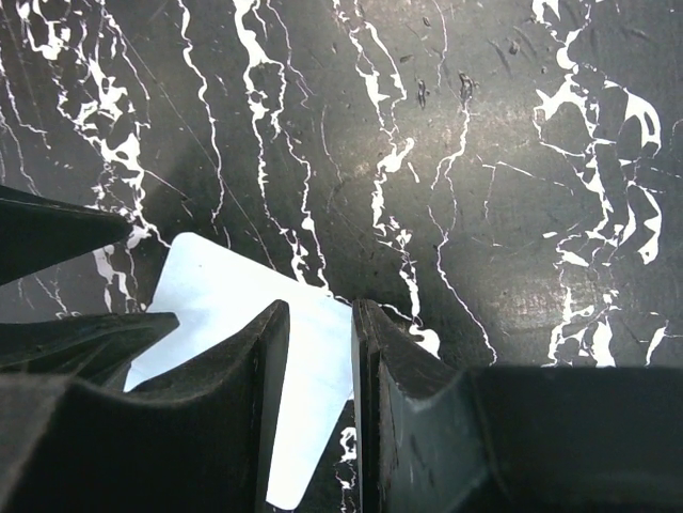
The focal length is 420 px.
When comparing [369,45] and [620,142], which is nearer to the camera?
[620,142]

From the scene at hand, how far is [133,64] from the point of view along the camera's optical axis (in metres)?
0.248

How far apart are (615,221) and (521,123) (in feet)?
0.213

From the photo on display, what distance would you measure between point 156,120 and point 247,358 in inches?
8.28

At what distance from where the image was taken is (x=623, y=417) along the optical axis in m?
0.033

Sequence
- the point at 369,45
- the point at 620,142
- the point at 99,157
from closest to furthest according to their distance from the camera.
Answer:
the point at 620,142 → the point at 369,45 → the point at 99,157

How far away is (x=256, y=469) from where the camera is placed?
0.262ft

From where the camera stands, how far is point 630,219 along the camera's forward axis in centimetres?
19.7

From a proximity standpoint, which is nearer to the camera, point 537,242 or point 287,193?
point 537,242

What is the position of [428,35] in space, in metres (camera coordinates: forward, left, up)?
(0.208, -0.043, 0.112)

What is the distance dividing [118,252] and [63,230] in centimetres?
5.3

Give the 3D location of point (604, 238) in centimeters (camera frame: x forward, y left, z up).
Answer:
(20.1, -12.6, 1.0)

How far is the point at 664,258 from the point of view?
0.642 feet

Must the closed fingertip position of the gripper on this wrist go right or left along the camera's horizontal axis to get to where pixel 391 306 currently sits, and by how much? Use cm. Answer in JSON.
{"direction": "right", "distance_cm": 3.5}

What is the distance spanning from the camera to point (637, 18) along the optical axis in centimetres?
18.7

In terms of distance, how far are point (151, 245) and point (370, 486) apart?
21.3 cm

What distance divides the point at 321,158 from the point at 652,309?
0.181 metres

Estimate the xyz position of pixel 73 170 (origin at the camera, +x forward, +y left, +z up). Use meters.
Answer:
(0.266, 0.173, 0.058)

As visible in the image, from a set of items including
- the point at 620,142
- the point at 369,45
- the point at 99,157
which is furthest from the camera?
the point at 99,157

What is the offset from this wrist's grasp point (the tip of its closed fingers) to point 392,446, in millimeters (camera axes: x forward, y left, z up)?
(-80, -16, -14)

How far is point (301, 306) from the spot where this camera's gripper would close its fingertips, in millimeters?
93

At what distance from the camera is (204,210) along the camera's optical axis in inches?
9.77

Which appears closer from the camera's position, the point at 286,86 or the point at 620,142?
the point at 620,142

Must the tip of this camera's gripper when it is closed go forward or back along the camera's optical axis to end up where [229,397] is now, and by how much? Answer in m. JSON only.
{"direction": "back", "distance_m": 0.085}

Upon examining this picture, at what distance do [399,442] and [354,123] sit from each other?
0.187 m

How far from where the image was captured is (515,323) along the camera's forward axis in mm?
215

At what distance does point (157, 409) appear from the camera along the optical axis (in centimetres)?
4.1
